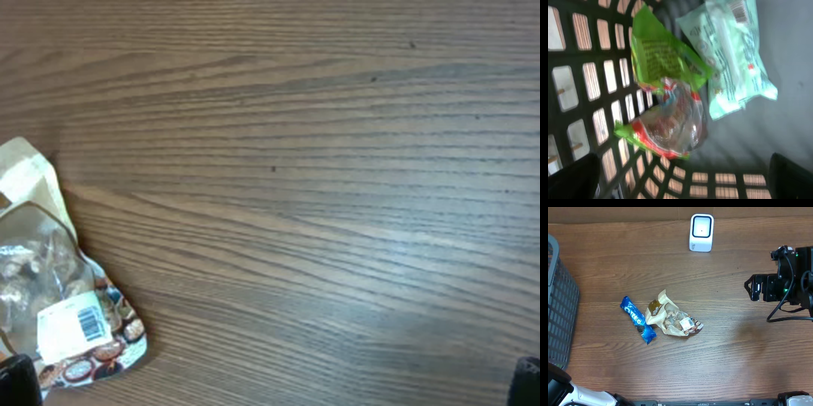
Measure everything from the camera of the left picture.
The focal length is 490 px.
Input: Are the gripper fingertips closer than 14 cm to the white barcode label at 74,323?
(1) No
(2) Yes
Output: 1
